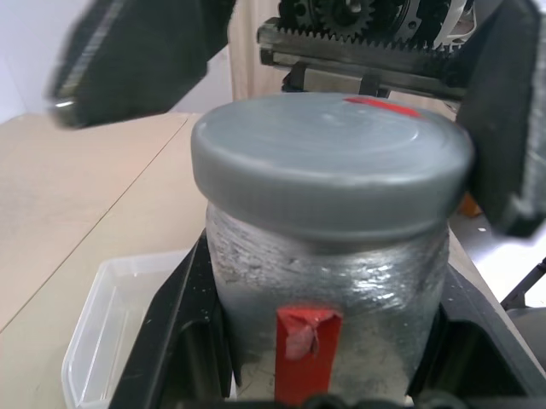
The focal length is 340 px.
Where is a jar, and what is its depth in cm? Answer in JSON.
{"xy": [333, 191], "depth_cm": 5.0}
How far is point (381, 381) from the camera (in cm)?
6.3
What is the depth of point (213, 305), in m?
0.062
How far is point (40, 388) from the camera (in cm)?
21.3
